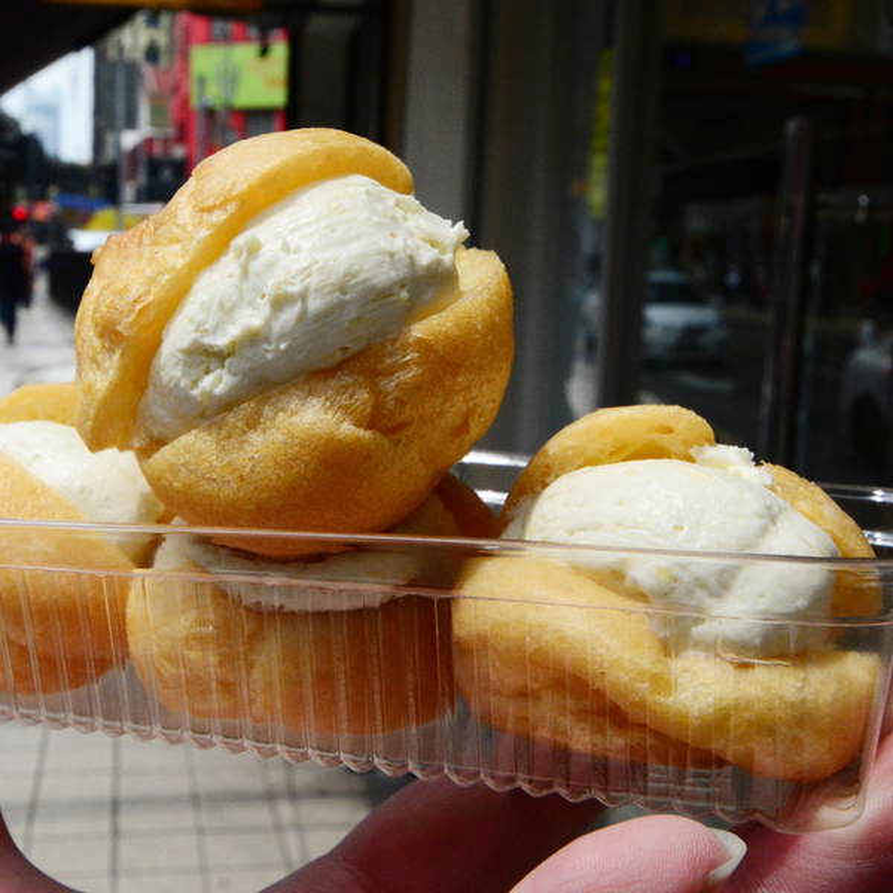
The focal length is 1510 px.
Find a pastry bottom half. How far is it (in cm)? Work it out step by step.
Location: (643, 686)
Edges: (456, 630), (863, 740)
Apparent size = sqrt((863 - 456)**2 + (740 - 630)**2) = 422 px
Real size ~ 5.7 cm
Depth = focal length * real size / apparent size = 1510 * 5.7 / 422 = 20.4 cm
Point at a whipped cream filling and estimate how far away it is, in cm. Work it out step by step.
Location: (694, 527)
Edges: (548, 488), (828, 605)
Apparent size = sqrt((828 - 548)**2 + (605 - 488)**2) = 303 px
Real size ~ 4.2 cm
Depth = focal length * real size / apparent size = 1510 * 4.2 / 303 = 20.9 cm
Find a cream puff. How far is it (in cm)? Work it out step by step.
Location: (293, 341)
Edges: (79, 377), (511, 305)
Apparent size = sqrt((511 - 79)**2 + (377 - 305)**2) = 438 px
Real size ~ 6.1 cm
Depth = focal length * real size / apparent size = 1510 * 6.1 / 438 = 21.0 cm
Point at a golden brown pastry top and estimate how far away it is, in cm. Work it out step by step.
Location: (679, 444)
Edges: (560, 432), (872, 551)
Apparent size = sqrt((872 - 560)**2 + (551 - 432)**2) = 334 px
Real size ~ 5.0 cm
Depth = focal length * real size / apparent size = 1510 * 5.0 / 334 = 22.6 cm
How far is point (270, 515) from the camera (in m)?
0.210
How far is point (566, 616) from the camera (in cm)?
20.6
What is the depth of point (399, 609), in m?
0.214
